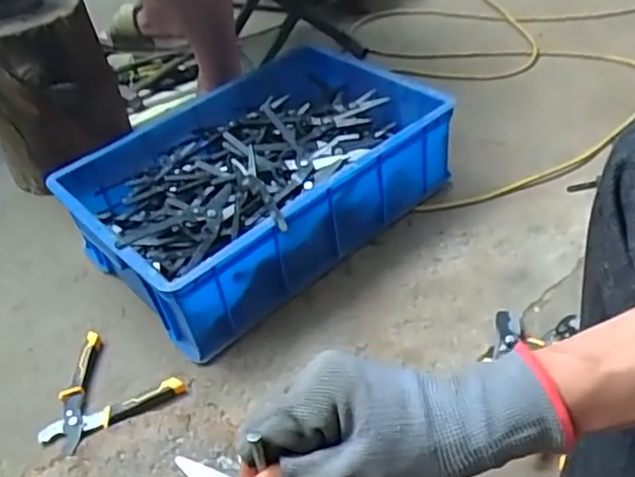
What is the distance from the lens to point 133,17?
4.824 ft

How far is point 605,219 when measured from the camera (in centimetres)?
37.8

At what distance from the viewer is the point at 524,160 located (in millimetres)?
1060

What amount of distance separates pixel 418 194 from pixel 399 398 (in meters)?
0.723

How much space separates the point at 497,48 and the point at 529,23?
13.5 cm

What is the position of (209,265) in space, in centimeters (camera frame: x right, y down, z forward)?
(-12.7, 3.2, 74.8)

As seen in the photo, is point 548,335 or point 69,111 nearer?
point 548,335

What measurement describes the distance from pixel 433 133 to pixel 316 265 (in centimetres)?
25.6

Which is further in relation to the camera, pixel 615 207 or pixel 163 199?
pixel 163 199

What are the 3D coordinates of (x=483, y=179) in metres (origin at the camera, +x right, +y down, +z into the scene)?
(0.262, -0.093, 1.014)

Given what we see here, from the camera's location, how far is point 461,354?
30.81 inches

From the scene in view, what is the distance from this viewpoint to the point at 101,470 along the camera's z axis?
392 mm

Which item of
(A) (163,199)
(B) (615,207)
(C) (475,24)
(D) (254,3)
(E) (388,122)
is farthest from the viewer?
(D) (254,3)

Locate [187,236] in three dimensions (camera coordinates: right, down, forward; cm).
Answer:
(-16.9, -0.3, 83.3)

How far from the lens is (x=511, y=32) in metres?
1.336

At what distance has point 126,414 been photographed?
2.529 feet

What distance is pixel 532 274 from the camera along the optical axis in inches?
33.98

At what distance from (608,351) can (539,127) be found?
910mm

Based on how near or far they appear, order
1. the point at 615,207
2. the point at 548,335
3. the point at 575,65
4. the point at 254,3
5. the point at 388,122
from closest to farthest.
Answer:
the point at 615,207, the point at 548,335, the point at 388,122, the point at 575,65, the point at 254,3

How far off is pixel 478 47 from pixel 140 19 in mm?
755

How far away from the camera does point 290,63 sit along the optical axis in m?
1.074

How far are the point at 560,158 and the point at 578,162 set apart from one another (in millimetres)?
46

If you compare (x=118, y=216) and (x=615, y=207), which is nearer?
(x=615, y=207)
